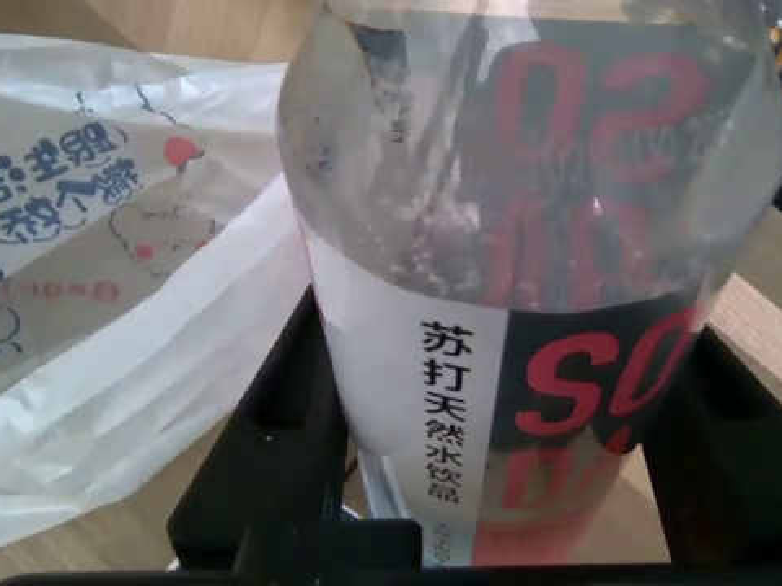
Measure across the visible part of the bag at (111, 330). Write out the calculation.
Actual span ≈ 26.0 cm
Endpoints: (111, 49), (111, 500)
Span in pixels = 500 − 49 = 451 px
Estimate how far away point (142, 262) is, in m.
0.393
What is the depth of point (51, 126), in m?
0.341
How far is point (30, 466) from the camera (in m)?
0.248
